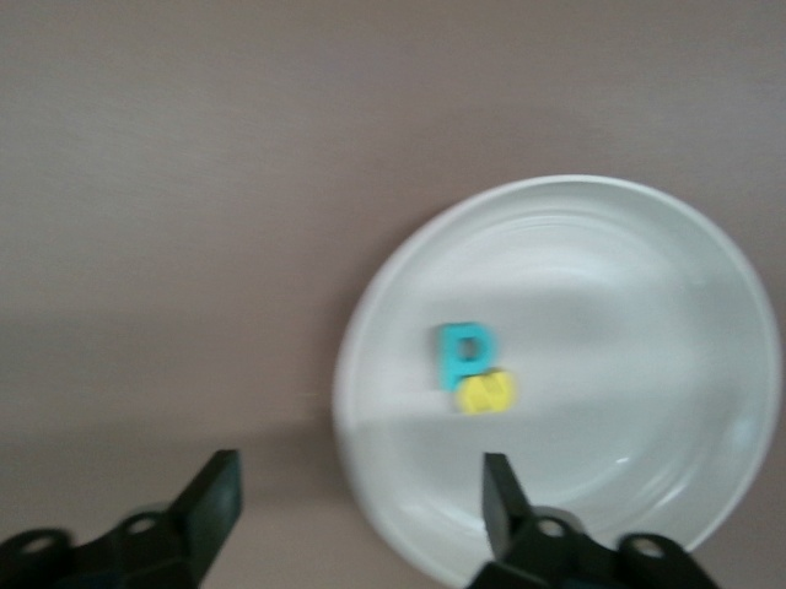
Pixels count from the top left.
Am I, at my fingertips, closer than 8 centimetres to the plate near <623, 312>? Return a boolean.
false
